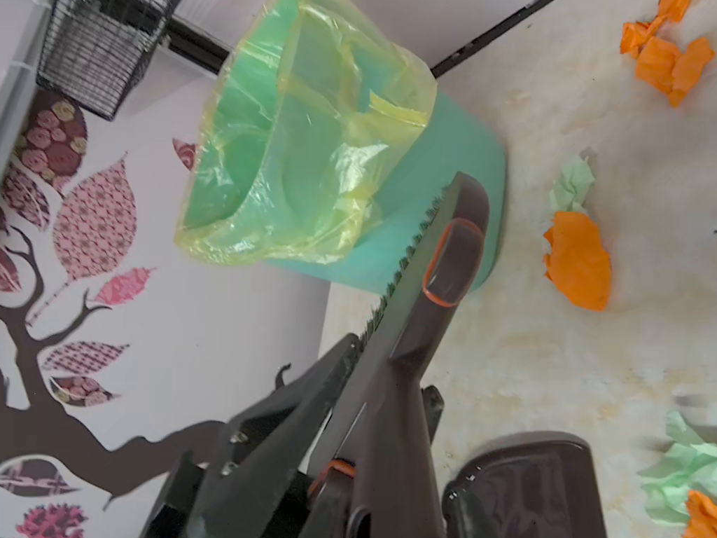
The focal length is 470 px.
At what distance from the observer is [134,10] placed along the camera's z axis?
25.64 inches

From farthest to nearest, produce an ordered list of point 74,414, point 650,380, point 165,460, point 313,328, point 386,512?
point 313,328 > point 165,460 > point 74,414 > point 650,380 > point 386,512

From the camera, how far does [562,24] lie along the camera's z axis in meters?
0.48

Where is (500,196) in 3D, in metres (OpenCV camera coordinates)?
(0.150, -0.072, 0.478)

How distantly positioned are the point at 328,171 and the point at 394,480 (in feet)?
0.91

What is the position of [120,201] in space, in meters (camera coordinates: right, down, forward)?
(-0.317, -0.087, 0.665)

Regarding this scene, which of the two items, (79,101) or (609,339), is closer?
(609,339)

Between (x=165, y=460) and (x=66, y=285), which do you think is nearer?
(x=66, y=285)

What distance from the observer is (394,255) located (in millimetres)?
401

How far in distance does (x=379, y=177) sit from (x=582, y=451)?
24.5 cm

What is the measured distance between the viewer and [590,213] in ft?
1.30

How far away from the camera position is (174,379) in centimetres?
68.0

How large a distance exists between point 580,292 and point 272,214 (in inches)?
9.88

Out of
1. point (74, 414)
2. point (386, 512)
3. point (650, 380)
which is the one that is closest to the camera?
point (386, 512)

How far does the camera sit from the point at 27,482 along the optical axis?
581 millimetres

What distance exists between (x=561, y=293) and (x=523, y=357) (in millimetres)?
64

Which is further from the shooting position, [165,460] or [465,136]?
[165,460]

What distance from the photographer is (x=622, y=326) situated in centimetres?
34.9

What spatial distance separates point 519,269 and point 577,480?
7.08 inches

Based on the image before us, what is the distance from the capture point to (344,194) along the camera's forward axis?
1.139 ft

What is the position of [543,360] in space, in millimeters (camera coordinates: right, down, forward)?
(162, 73, 399)

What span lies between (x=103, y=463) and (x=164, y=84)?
1.608 feet

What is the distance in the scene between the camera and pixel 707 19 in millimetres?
350
